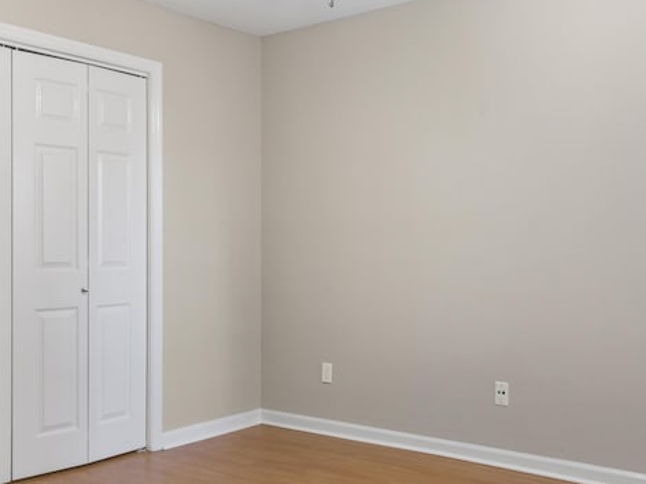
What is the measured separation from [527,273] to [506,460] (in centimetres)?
101

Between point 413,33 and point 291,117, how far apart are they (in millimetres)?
1035

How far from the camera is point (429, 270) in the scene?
4.01 metres

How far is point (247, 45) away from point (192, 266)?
1551 mm

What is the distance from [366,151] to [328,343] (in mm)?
1239

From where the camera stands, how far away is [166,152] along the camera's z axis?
4.26 metres

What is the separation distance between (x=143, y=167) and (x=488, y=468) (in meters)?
2.57

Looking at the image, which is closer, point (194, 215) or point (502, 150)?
point (502, 150)

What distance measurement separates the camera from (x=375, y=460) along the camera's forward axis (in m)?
3.88

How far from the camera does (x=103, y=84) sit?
13.0 ft

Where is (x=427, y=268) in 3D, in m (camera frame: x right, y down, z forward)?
(0.60, 0.15, 4.02)

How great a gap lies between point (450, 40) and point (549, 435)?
7.28ft

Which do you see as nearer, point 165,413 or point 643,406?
point 643,406

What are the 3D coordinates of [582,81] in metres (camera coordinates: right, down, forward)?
(1.30, -0.81, 3.46)

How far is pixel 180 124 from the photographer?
171 inches

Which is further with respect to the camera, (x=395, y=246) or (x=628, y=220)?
(x=395, y=246)

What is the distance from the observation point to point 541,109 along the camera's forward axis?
3602mm

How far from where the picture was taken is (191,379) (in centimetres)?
437

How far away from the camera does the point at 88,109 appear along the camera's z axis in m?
3.87

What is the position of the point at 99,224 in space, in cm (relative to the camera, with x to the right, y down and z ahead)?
(-122, -10, 392)

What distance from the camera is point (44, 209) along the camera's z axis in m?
3.67
